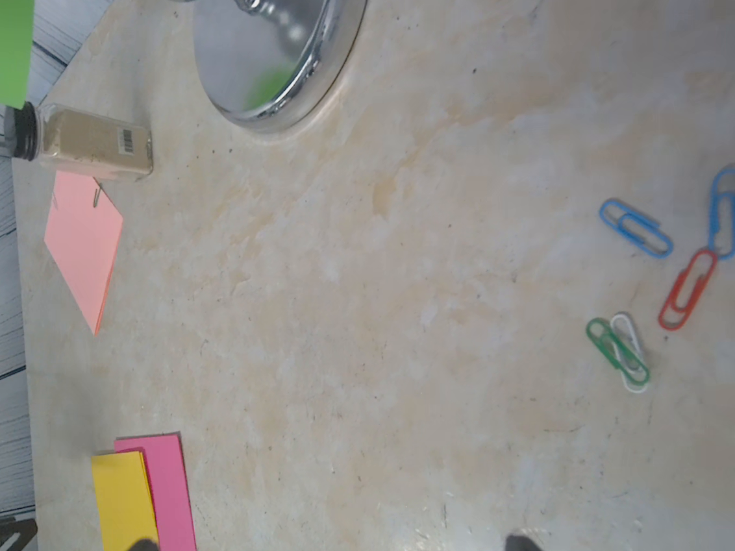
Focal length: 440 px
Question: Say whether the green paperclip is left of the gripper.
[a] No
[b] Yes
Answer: a

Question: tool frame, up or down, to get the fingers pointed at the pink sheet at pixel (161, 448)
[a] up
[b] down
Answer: b

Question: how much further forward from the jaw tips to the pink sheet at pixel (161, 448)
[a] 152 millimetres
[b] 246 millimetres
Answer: b

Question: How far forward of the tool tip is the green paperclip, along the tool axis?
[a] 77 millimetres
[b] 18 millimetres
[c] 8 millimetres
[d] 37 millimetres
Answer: a

